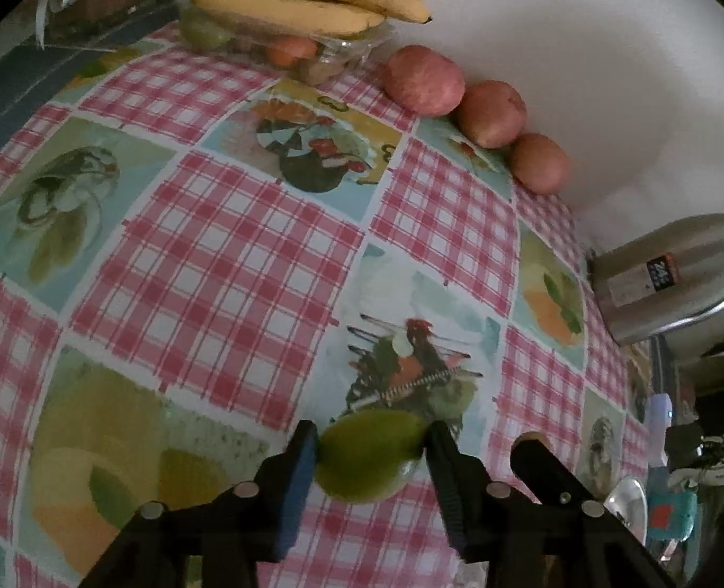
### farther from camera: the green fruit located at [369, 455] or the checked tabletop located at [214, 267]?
The checked tabletop.

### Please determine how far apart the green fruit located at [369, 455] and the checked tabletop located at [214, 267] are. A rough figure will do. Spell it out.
One hundred fourteen millimetres.

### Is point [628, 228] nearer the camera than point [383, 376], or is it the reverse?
Point [383, 376].

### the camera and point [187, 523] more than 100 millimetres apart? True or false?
False.

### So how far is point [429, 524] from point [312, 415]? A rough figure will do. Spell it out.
Ninety-two millimetres.

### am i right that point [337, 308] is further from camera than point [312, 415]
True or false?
True.

